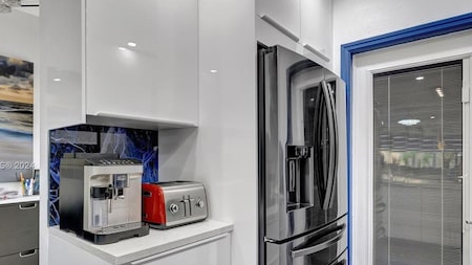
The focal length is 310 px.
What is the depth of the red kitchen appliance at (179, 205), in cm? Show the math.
Opposite edges: (142, 205), (207, 205)
True size ≈ 33.7 cm
Size in pixels = 207 - 142 = 65 px
Depth = focal length × true size / size in pixels = 310 × 33.7 / 65 = 160.7 cm
